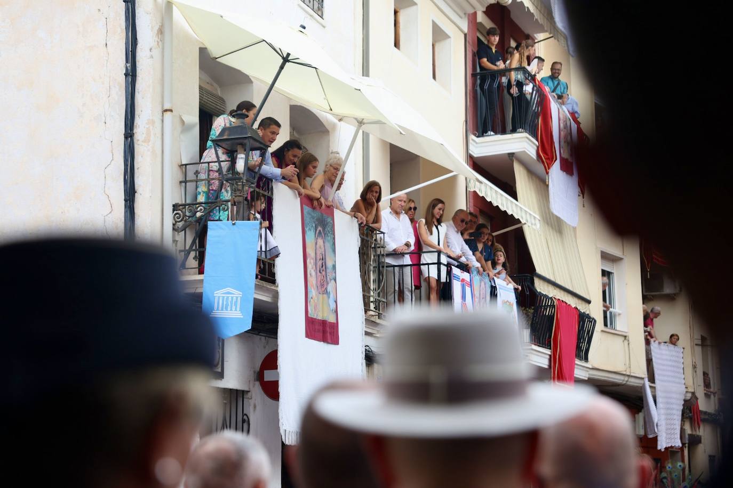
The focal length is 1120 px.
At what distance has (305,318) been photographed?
12.4 m

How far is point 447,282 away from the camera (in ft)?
52.7

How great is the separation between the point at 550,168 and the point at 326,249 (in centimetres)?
879

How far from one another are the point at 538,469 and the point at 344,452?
0.31 meters

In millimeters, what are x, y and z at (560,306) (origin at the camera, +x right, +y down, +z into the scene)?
(3700, 1193, 21281)

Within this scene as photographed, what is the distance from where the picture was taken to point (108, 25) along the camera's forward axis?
38.2 feet

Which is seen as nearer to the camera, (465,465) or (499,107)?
(465,465)

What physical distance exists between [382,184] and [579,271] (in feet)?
25.8

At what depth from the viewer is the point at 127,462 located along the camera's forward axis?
1.71 meters

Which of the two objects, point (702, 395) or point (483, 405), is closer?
point (483, 405)

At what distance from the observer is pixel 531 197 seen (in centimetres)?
2148

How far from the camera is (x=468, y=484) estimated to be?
4.59 ft

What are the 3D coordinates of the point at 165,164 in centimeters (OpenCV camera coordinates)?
(-209, -83, 1160)

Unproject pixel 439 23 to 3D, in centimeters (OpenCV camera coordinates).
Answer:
(131, -395, 2002)

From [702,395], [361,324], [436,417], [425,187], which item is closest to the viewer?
[436,417]

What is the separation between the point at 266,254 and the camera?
11859 mm

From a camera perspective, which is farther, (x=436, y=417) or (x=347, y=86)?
(x=347, y=86)

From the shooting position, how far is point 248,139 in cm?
1100

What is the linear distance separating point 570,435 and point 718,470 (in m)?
0.32

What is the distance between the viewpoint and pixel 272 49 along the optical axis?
12.0 m

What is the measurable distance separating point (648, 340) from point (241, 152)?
18.7 meters

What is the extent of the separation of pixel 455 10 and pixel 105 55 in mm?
10428

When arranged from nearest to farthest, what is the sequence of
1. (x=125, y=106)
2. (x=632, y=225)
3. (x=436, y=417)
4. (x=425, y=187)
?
(x=632, y=225)
(x=436, y=417)
(x=125, y=106)
(x=425, y=187)
